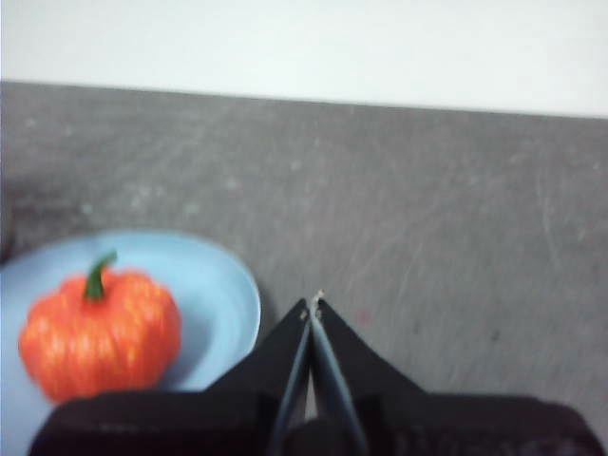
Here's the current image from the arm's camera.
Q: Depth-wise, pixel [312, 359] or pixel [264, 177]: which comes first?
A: pixel [312, 359]
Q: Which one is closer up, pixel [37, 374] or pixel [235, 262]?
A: pixel [37, 374]
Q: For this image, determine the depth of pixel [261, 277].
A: 34.6 cm
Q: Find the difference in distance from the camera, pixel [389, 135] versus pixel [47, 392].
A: 40.0 cm
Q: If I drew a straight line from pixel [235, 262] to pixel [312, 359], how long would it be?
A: 21.4 cm
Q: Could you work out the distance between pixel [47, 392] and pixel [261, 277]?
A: 16.5 cm
